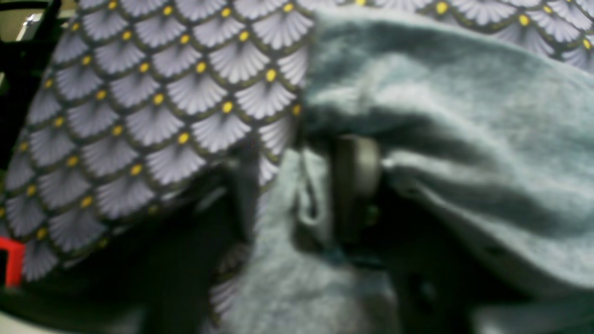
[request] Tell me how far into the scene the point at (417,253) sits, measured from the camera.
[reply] About 0.07 metres.
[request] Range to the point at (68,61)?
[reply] About 0.11 metres.
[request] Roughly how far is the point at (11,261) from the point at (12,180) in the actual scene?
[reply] About 0.03 metres.
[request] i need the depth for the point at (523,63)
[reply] About 0.10 metres.
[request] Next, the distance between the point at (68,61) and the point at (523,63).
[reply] About 0.19 metres.
